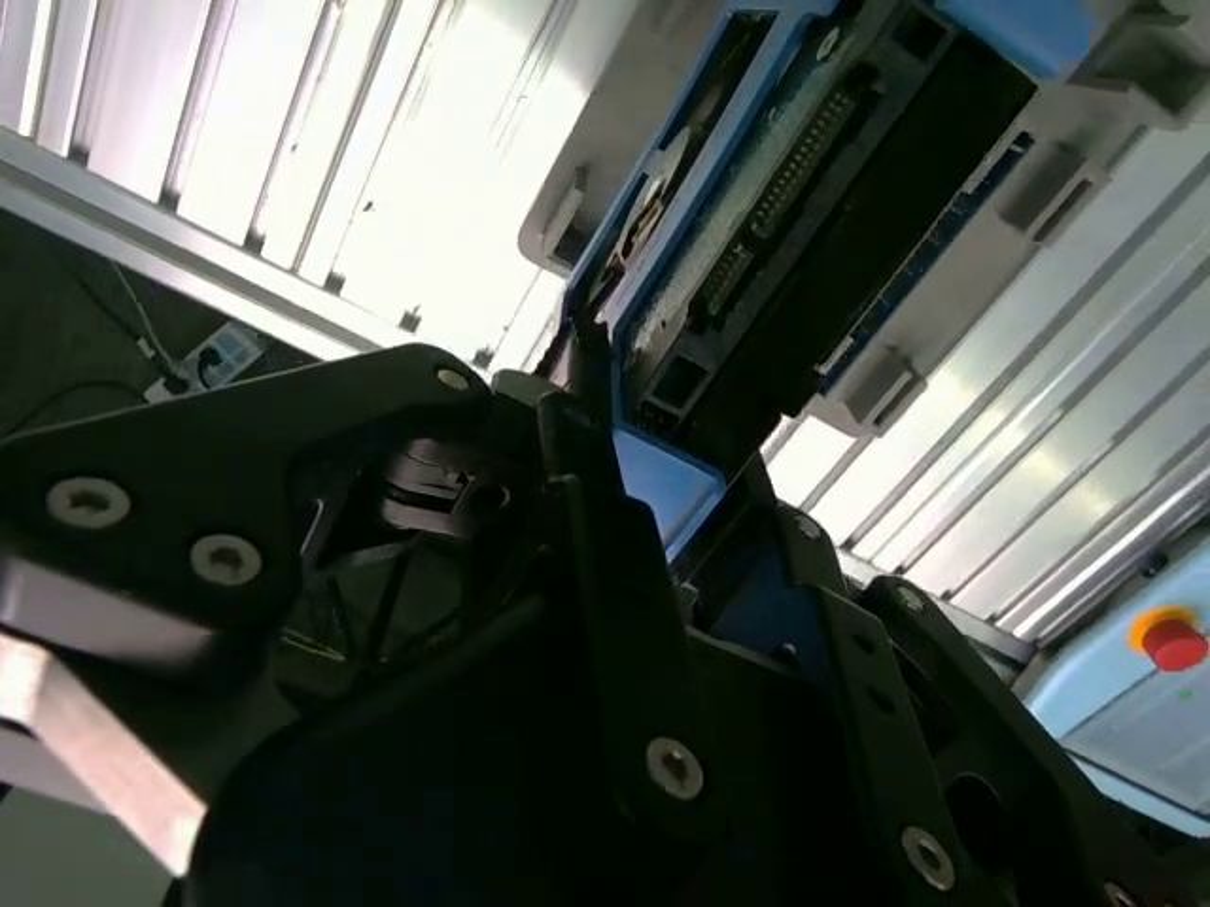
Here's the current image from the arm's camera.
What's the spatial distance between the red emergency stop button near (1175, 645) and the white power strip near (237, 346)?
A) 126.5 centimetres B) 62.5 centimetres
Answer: A)
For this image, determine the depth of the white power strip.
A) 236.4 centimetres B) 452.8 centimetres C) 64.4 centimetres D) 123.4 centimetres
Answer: D)
